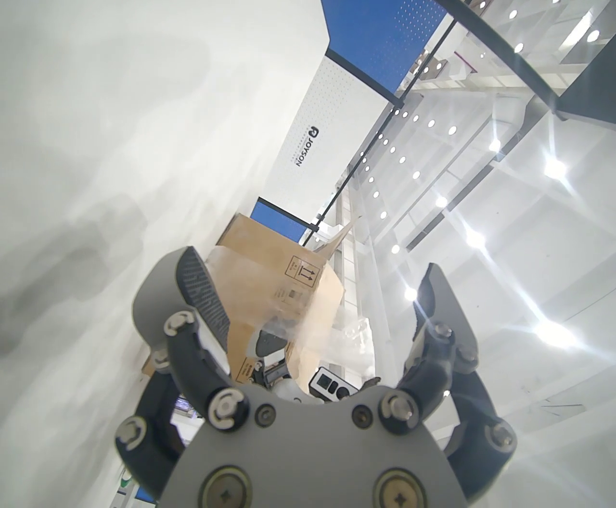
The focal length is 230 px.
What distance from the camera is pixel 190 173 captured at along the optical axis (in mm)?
153

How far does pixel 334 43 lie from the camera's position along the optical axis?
5.557ft

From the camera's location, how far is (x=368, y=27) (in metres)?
1.61

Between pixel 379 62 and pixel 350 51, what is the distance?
0.25 metres

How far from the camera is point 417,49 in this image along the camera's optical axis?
1680mm

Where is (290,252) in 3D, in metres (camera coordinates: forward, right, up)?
(0.365, -0.036, 0.003)

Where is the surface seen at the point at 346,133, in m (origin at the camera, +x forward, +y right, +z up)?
(2.107, 0.303, 1.110)

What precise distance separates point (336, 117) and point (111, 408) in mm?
2318

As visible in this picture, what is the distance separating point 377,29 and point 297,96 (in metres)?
1.97

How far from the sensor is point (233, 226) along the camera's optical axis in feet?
1.18

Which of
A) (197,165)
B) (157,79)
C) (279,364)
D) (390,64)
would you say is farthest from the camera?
(390,64)

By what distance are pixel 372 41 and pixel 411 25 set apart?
29.9 cm

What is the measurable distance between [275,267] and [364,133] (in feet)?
7.03

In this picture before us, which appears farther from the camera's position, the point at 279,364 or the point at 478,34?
the point at 478,34

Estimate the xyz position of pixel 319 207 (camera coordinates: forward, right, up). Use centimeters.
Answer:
(253.8, 6.3, 51.7)

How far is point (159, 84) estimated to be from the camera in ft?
0.29

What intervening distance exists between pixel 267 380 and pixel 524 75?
65.3 cm

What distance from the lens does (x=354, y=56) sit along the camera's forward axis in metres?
1.74

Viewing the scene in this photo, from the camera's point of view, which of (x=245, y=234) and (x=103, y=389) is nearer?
(x=103, y=389)

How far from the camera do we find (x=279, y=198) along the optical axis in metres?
2.52

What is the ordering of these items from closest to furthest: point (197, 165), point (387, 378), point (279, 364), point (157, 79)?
point (157, 79) < point (197, 165) < point (279, 364) < point (387, 378)

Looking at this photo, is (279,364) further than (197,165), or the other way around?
(279,364)

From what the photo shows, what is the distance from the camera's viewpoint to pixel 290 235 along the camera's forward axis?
9.060ft
